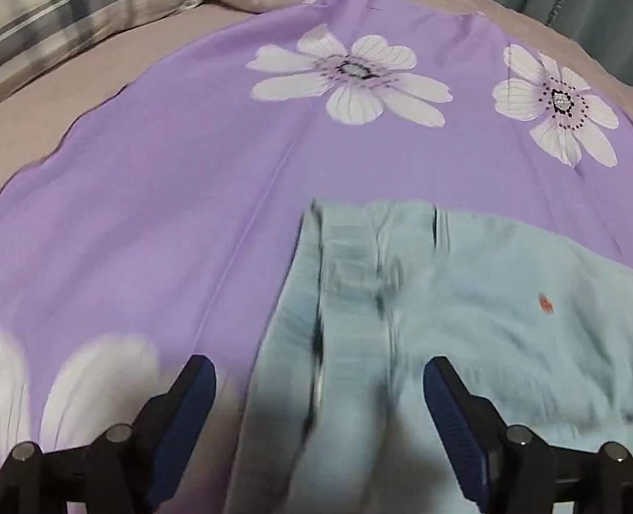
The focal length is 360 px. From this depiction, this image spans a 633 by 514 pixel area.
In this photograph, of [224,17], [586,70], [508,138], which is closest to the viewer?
[508,138]

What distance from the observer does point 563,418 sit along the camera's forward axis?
11.7 centimetres

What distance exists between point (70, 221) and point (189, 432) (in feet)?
0.40

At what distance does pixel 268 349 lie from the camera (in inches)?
5.04

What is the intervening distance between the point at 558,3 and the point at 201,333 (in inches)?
49.44

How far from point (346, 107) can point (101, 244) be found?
17.5 cm

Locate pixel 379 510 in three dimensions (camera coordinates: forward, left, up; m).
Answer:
(0.099, -0.021, -0.086)

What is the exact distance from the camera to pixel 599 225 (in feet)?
0.70

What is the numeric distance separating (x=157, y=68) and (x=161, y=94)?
4.3cm

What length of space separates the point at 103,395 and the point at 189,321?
0.146 feet

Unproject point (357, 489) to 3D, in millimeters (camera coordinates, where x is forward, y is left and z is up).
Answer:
(103, -14, -78)

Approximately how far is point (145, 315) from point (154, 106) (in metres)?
0.15

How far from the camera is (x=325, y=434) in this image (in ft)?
0.37

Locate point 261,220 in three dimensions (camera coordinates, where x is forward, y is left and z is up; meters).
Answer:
(0.163, 0.025, 0.017)

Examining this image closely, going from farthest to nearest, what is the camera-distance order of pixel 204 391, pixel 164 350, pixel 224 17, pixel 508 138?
pixel 224 17 > pixel 508 138 > pixel 164 350 > pixel 204 391

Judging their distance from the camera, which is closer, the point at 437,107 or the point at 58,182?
the point at 58,182

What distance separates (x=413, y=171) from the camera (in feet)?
0.66

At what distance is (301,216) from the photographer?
16.8 cm

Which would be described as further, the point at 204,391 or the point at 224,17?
the point at 224,17

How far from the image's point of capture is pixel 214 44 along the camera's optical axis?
0.26 meters

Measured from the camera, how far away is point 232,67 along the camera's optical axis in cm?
23.9

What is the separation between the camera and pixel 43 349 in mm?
108

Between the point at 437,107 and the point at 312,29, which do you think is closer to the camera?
the point at 437,107
